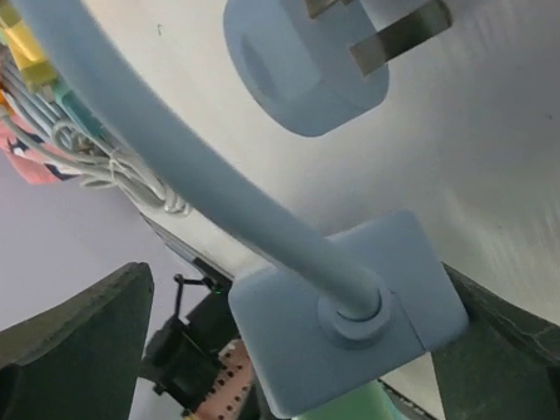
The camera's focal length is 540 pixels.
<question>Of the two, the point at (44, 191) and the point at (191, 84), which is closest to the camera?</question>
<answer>the point at (191, 84)</answer>
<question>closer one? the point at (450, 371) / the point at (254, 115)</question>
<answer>the point at (450, 371)</answer>
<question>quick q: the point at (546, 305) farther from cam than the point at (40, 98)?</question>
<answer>no</answer>
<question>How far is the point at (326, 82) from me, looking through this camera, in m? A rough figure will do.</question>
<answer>0.10 m</answer>
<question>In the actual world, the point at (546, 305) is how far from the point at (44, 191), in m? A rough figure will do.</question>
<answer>0.81 m</answer>
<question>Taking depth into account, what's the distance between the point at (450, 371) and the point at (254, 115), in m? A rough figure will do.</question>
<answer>0.14 m</answer>
